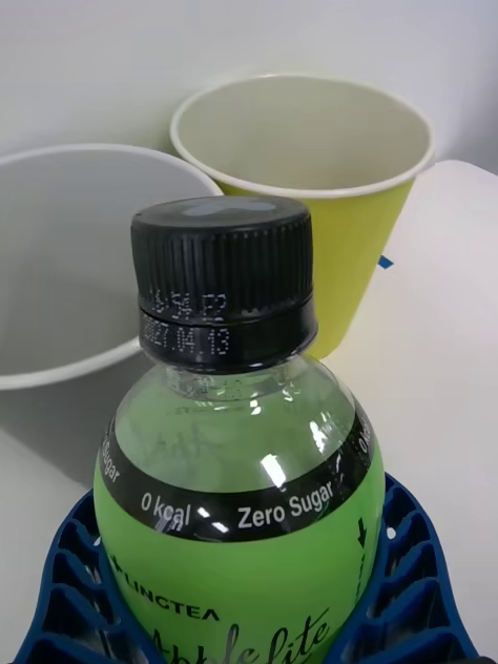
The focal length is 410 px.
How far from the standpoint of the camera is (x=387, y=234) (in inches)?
13.08

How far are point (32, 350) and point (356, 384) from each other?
1.055 feet

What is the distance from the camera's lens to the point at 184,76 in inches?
13.86

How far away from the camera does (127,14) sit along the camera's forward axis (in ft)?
0.977

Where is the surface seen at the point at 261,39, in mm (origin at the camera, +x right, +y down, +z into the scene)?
(11, -267, 374)

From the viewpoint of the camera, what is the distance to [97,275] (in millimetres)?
360

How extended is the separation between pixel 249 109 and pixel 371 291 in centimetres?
25.8

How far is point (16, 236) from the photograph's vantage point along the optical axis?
315 mm

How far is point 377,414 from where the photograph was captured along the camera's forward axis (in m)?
0.413

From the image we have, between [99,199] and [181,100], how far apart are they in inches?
4.96

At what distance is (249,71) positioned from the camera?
1.271 ft

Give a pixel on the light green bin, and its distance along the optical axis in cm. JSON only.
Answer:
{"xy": [349, 231], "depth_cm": 29.4}

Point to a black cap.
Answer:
(223, 266)

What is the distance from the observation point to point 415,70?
533mm

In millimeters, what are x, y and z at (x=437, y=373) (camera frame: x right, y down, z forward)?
(203, 45, 444)

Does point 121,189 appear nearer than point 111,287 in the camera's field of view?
Yes

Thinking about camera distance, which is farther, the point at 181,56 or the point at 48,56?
the point at 181,56

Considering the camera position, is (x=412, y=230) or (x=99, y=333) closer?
(x=99, y=333)

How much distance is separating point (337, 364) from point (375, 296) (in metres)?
0.120
